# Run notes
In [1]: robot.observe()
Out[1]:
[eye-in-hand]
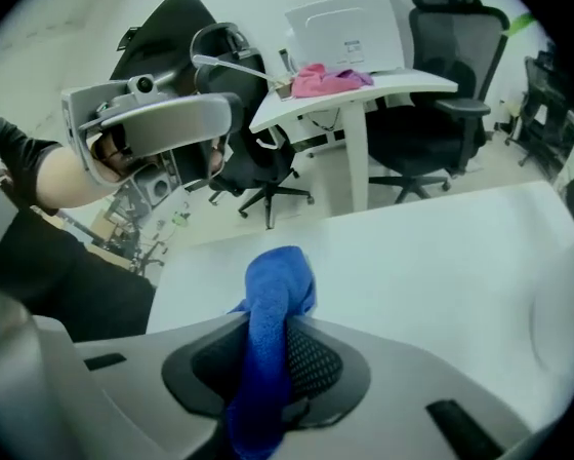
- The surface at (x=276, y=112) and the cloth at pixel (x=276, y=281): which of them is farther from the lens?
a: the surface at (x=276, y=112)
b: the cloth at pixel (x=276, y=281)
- a: the surface at (x=276, y=112)
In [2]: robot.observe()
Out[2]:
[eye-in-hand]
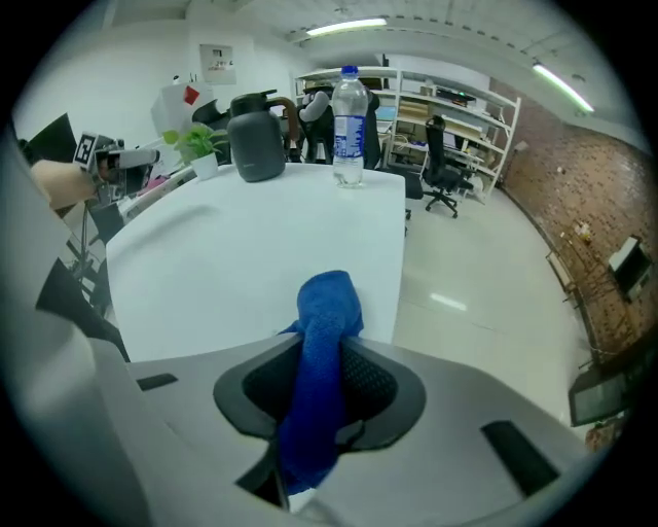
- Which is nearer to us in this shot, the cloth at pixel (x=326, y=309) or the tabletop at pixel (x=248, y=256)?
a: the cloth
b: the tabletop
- a: the cloth
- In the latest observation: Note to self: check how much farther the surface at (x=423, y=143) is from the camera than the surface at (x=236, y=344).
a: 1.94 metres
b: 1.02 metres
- a: 1.94 metres
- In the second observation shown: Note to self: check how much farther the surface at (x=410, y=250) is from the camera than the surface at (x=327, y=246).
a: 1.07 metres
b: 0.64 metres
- a: 1.07 metres
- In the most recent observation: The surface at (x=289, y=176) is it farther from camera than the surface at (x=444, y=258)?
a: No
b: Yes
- a: No
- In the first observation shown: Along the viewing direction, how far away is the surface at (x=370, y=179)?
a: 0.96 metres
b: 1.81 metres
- a: 0.96 metres
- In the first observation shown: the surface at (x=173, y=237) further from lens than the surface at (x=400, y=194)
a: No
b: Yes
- b: Yes
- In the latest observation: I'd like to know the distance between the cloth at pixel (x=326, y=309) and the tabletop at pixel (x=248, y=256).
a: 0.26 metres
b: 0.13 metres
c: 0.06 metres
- b: 0.13 metres
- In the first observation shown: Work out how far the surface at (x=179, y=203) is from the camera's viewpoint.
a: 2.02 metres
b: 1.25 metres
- a: 2.02 metres
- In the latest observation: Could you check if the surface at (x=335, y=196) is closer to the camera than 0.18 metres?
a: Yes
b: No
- b: No
